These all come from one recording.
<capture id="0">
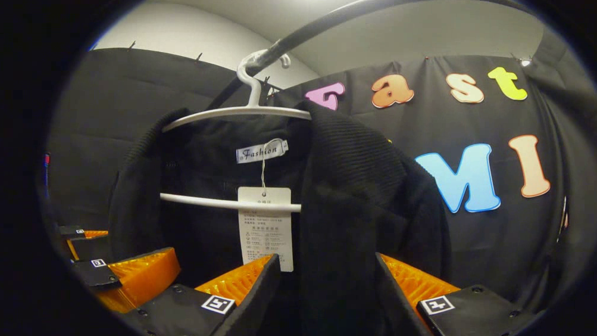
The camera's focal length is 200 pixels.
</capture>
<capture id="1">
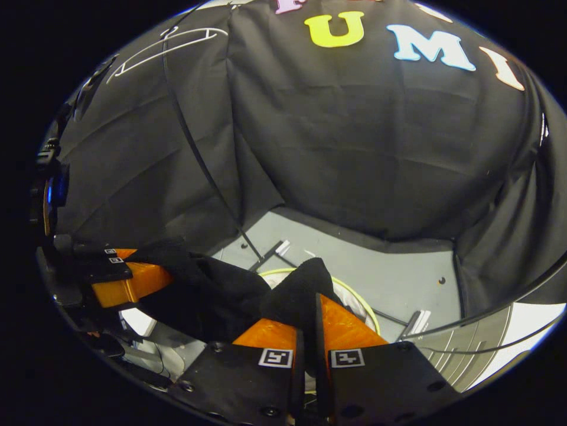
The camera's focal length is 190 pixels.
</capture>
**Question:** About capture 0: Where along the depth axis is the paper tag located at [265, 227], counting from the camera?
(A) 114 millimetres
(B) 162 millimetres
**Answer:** (B) 162 millimetres

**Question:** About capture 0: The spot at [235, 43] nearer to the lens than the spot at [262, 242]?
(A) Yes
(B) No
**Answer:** (B) No

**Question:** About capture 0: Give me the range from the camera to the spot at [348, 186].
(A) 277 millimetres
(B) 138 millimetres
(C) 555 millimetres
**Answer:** (B) 138 millimetres

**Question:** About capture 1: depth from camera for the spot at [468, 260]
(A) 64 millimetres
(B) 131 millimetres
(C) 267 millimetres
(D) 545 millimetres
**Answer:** (D) 545 millimetres

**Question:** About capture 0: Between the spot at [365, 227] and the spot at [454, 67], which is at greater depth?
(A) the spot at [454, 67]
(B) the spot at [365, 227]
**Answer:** (A) the spot at [454, 67]

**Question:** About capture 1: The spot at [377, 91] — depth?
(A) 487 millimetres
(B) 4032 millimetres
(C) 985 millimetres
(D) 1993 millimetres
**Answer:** (A) 487 millimetres

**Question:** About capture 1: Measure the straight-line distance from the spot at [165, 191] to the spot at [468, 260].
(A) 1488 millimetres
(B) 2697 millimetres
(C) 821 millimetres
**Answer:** (A) 1488 millimetres

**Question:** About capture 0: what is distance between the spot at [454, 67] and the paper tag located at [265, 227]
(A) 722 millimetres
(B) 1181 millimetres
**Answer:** (B) 1181 millimetres

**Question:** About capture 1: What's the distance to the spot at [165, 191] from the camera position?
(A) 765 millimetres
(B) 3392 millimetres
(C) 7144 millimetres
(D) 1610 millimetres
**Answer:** (A) 765 millimetres

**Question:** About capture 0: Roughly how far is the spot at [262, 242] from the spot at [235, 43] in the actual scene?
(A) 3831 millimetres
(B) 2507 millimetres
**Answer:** (B) 2507 millimetres

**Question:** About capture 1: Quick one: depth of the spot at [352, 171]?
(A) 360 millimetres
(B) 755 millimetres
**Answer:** (B) 755 millimetres

